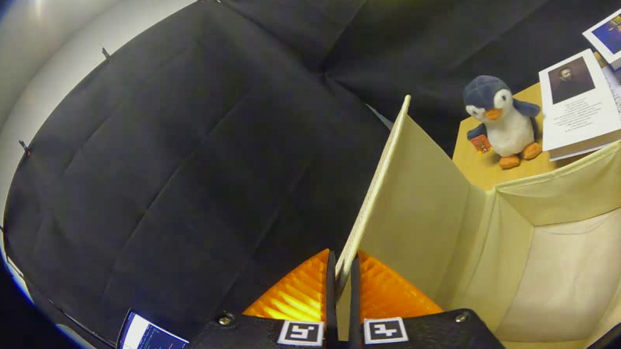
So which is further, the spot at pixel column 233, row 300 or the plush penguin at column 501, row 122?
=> spot at pixel column 233, row 300
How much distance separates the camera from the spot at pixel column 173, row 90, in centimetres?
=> 74.7
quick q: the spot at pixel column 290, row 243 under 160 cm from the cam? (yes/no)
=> Yes.
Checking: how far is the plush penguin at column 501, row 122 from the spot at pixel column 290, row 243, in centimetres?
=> 73.2
